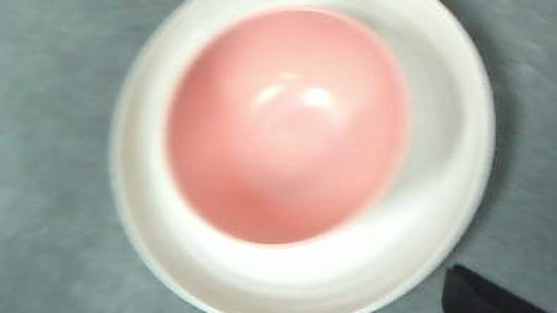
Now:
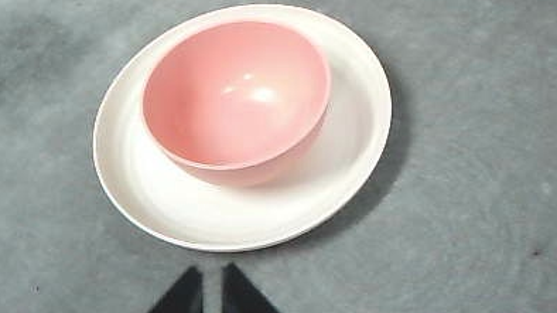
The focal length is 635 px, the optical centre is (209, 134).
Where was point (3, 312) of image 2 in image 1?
out of view
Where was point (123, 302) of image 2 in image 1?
[51, 274]
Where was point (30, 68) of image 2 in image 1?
out of view
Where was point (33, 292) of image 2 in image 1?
out of view
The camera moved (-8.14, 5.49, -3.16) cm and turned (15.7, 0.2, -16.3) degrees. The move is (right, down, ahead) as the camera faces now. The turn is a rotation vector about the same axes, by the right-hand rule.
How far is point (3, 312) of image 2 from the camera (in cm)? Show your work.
Same point in image 1: out of view, so can't triangulate
Estimated depth ≈ 40.5 cm
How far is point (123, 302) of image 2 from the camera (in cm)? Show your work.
Same point in image 1: (51, 274)
Lens distortion: small
Without the rotation = (51, 274) rotated by (-15.7, -0.2, 16.3) degrees = (-29, 413)
Disparity in x = -29 - 123 = -152 px
Pixels from centre = -29 - 209 = -238 px
Depth = (focal length · move right - pixels from centre · move ahead) / disparity = (635 · (-8.14) - (-238) · (-3.16)) / (-152) = (-5168.9 - 752.08) / (-152) = -5920.98 / (-152) = 39.0 cm
